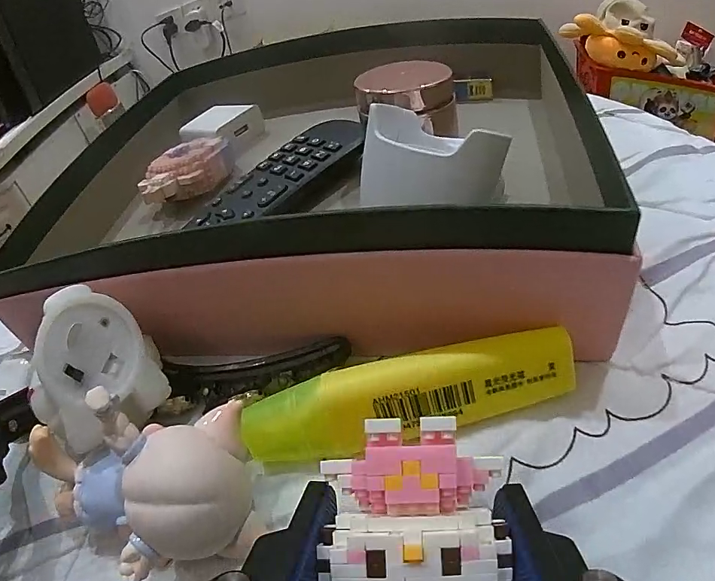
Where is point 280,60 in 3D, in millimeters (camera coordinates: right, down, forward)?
(-60, -174, 315)

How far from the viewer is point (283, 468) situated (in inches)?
5.41

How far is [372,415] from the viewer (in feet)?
0.423

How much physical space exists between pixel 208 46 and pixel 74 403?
1.203m

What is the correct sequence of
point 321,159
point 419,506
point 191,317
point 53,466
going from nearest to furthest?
point 419,506, point 53,466, point 191,317, point 321,159

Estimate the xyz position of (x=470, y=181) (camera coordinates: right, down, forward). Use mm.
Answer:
(36, -36, 147)

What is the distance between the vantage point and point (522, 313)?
0.430ft

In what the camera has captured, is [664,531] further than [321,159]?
No

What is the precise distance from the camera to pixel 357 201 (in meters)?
0.226

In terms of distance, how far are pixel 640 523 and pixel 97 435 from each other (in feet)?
0.545

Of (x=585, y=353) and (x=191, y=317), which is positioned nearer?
(x=585, y=353)

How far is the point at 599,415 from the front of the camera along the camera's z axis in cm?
12.4

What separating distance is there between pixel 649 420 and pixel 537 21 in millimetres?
262

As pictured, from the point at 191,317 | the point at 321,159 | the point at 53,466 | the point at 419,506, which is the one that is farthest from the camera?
the point at 321,159

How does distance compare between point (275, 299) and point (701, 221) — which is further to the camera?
point (701, 221)

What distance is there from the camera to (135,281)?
15.3 cm

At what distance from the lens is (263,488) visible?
0.439 ft

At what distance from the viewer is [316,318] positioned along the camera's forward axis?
0.151m

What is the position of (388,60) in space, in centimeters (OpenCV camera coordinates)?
(1.7, -16.5, 30.1)

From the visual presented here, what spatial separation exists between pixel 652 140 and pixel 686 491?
0.693 feet

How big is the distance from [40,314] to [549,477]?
21.9 centimetres

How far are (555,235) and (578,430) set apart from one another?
2.33 inches

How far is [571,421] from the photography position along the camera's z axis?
0.412 ft
